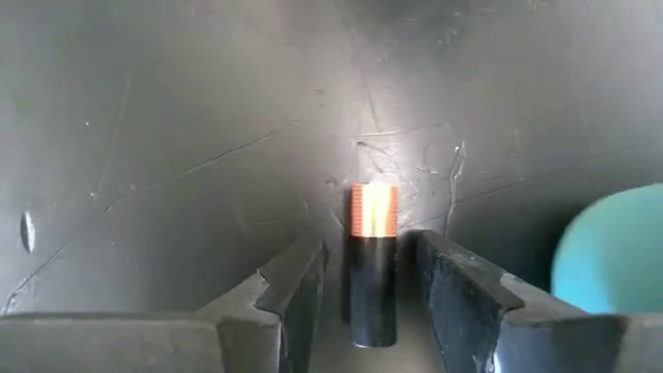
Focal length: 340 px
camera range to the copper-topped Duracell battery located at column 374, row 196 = 95 millimetres
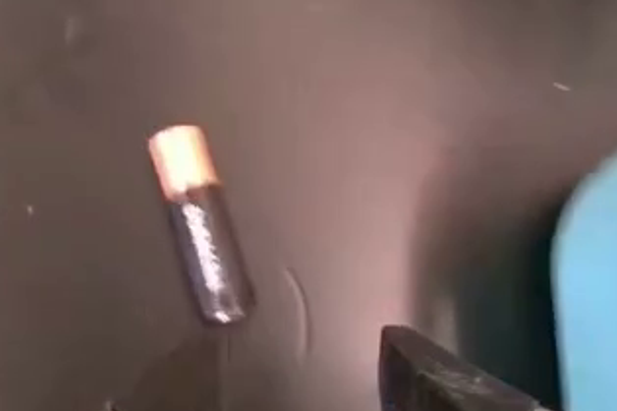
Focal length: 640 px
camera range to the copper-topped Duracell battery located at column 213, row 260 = 174 millimetres
